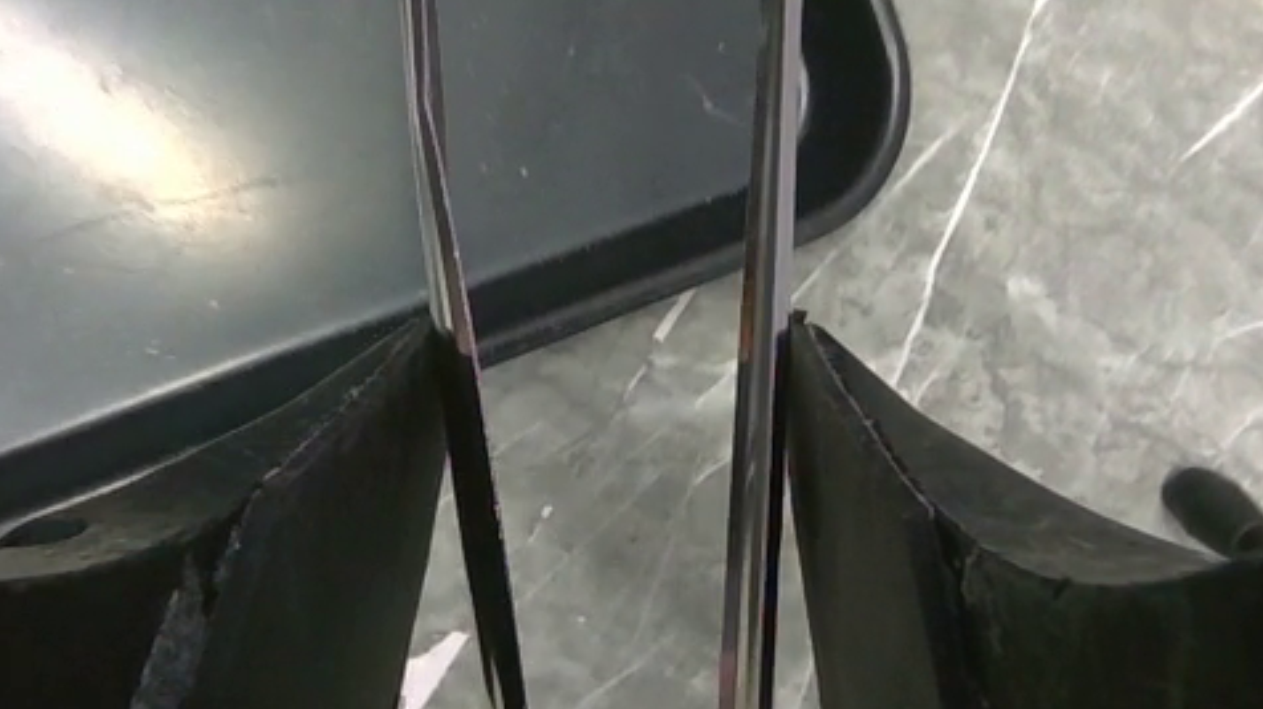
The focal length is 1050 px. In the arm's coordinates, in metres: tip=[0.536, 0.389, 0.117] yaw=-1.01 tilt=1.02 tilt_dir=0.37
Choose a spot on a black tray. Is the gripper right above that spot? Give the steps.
Black tray: pixel (96, 205)
Where the gripper would land: (521, 341)
Error right in the image ≈ -0.086 m
Error up in the image ≈ 0.027 m
Image right, in the arm's axes = (cos(yaw), sin(yaw)) = (cos(-1.01), sin(-1.01)) = (0.532, -0.847)
Image up, in the arm's axes = (-sin(yaw), cos(yaw)) = (0.847, 0.532)
Move = error right × image right + error up × image up = -0.086 × (0.532, -0.847) + 0.027 × (0.847, 0.532) = (-0.023, 0.087) m
Goal = tip + move = (0.536, 0.389) + (-0.023, 0.087) = (0.513, 0.476) m
Distance to move = √((-0.023)² + 0.087²) = 0.090 m
Lined up (within 0.02 m)? 0.090 ≥ 0.02, so no
